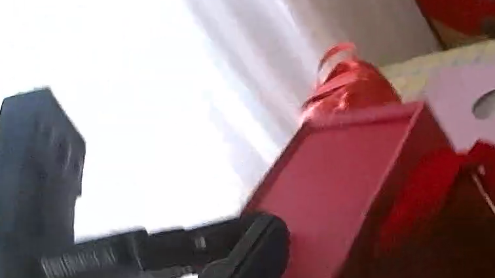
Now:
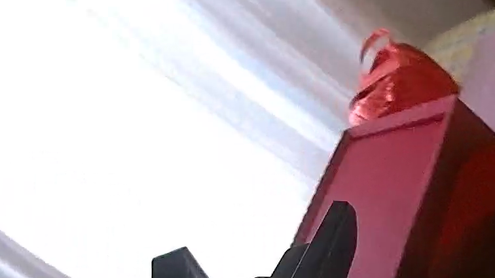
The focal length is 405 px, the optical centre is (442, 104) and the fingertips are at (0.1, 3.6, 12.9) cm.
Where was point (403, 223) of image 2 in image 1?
[357, 211]
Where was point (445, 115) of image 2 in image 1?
[412, 115]
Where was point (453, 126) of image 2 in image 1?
[417, 127]
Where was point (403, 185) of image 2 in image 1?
[359, 177]
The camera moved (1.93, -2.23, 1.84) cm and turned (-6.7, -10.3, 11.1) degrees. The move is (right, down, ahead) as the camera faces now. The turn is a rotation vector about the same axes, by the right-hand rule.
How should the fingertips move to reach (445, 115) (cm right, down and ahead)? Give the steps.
Match in image 1: (412, 115)
Lens distortion: small
Without the rotation = (412, 115) rotated by (6.7, 10.3, -11.1) degrees = (483, 66)
Parallax in y = 66 − 115 = -49 px
Pixels from centre = 66 − 104 = -38 px
Depth = (focal length × move down − pixels from centre × move ahead) / parallax = (405 × (-2.23) − (-38) × 1.84) / (-49) = (-903.15 − (-69.92)) / (-49) = -833.23 / (-49) = 17.0 cm
Right of the camera = (x − centre x) × depth / focal length = (445 − 442) × 17.0 / 405 = 0.1 cm
Down from the camera = (y − centre y) × depth / focal length = (115 − 104) × 17.0 / 405 = 0.5 cm
Offset = (right, down, depth) − fingertips = (0.1, 0.5, 17.0) − (0.1, 3.6, 12.9) = (0.0, -3.1, 4.1) cm
Between the fingers? no
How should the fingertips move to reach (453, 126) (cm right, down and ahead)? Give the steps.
Match in image 1: (417, 127)
Lens distortion: small
Without the rotation = (417, 127) rotated by (6.7, 10.3, -11.1) degrees = (490, 77)
Parallax in y = 77 − 126 = -49 px
Pixels from centre = 77 − 104 = -27 px
Depth = (focal length × move down − pixels from centre × move ahead) / parallax = (405 × (-2.23) − (-27) × 1.84) / (-49) = (-903.15 − (-49.68)) / (-49) = -853.47 / (-49) = 17.4 cm
Right of the camera = (x − centre x) × depth / focal length = (453 − 442) × 17.4 / 405 = 0.5 cm
Down from the camera = (y − centre y) × depth / focal length = (126 − 104) × 17.4 / 405 = 0.9 cm
Offset = (right, down, depth) − fingertips = (0.5, 0.9, 17.4) − (0.1, 3.6, 12.9) = (0.4, -2.7, 4.5) cm
Between the fingers? no
